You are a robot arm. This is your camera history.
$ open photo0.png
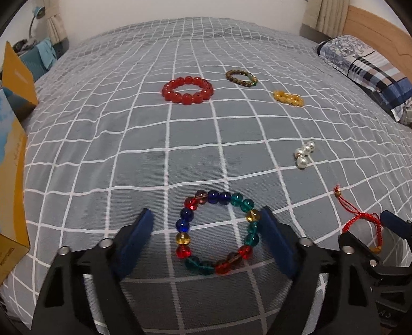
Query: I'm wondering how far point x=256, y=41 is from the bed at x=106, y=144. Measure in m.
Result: ~0.803 m.
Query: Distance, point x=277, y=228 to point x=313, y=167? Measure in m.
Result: ~0.100 m.
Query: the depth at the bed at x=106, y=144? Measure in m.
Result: ~0.150 m.
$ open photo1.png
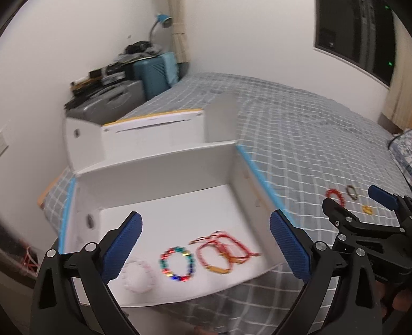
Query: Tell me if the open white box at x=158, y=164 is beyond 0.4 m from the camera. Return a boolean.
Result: False
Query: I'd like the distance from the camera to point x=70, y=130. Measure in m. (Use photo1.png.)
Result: ~0.248 m.
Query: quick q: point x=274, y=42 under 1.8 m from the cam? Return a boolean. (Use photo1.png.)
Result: True
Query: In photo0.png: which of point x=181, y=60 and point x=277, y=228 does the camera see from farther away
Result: Point x=181, y=60.
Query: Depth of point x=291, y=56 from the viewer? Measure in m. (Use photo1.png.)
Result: ~0.855 m.
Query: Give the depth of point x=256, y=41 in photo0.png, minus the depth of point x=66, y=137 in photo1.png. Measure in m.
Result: 0.352 m.
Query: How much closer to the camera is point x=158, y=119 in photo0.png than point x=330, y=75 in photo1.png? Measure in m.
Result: 0.634 m.
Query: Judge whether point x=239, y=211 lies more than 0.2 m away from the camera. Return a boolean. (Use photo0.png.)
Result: False
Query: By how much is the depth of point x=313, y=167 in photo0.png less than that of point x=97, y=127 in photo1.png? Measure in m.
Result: 0.266 m.
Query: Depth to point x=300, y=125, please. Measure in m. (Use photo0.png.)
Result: ~0.183 m.
